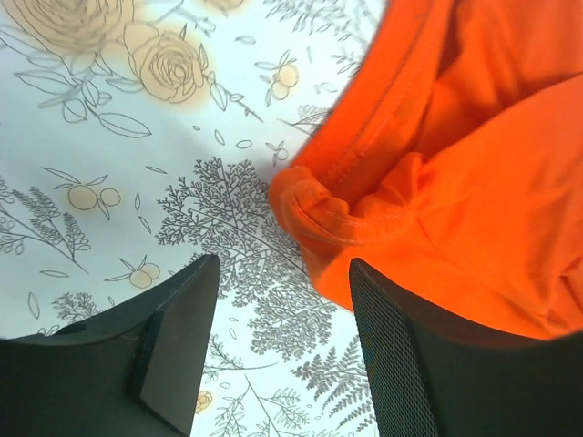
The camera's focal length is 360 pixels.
Looking through the camera, the spot at pixel (x=172, y=248) is about 176 millimetres away.
The spot at pixel (x=390, y=377) has a depth from the camera of 90 millimetres.
Measured in 3D, the distance from the spot at pixel (x=172, y=248) to the spot at pixel (x=214, y=65) is 88 millimetres.
The additional distance from the camera to the spot at pixel (x=328, y=421), beyond the spot at pixel (x=374, y=368), is 164 millimetres.
Given the spot at pixel (x=281, y=362) and the spot at pixel (x=138, y=135), the farther one from the lens is the spot at pixel (x=281, y=362).
From the lens, the spot at pixel (x=214, y=65) is about 152 millimetres away.
The distance from the spot at pixel (x=328, y=421) to the spot at pixel (x=138, y=135) is 242 millimetres.
The straight-line distance between the spot at pixel (x=374, y=368) and the spot at pixel (x=390, y=377) is 15 millimetres.
